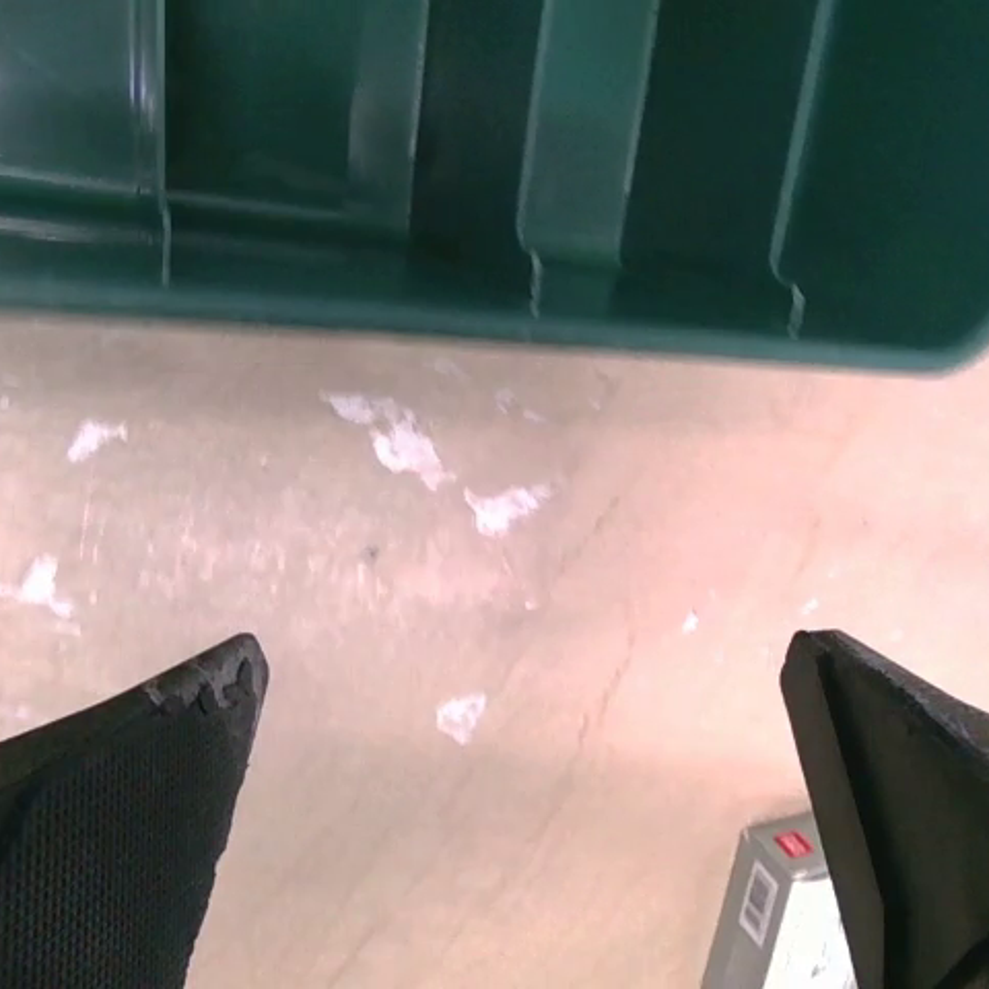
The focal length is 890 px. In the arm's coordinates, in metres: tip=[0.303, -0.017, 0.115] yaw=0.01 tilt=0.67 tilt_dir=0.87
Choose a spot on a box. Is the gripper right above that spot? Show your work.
Box: at (777, 948)
Going straight down, the gripper lands at: (376, 477)
Error right in the image ≈ 0.137 m
Error up in the image ≈ -0.207 m
Image right, in the arm's axes = (cos(yaw), sin(yaw)) = (cos(0.01), sin(0.01)) = (1.000, 0.010)
Image up, in the arm's axes = (-sin(yaw), cos(yaw)) = (-0.010, 1.000)
Move = error right × image right + error up × image up = 0.137 × (1.000, 0.010) + (-0.207) × (-0.010, 1.000) = (0.139, -0.206) m
New position = tip + move = (0.303, -0.017) + (0.139, -0.206) = (0.442, -0.223) m
Distance to move = √(0.139² + (-0.206)²) = 0.249 m
Lined up (within 0.02 m)? 0.249 ≥ 0.02, so no
